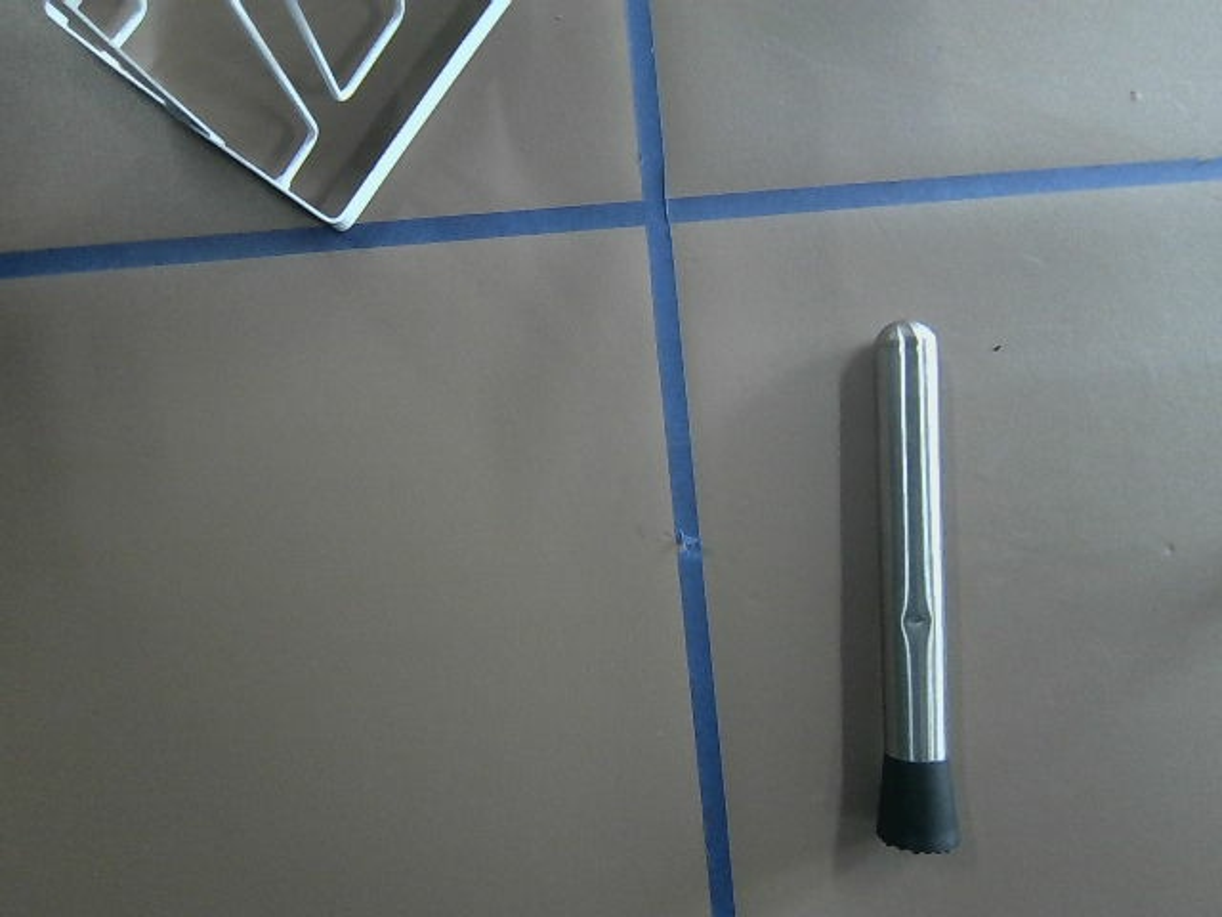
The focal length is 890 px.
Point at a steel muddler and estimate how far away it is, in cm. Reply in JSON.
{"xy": [915, 610], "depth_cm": 34.7}
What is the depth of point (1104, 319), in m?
0.369
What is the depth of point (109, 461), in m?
0.337
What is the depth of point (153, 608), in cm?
34.0
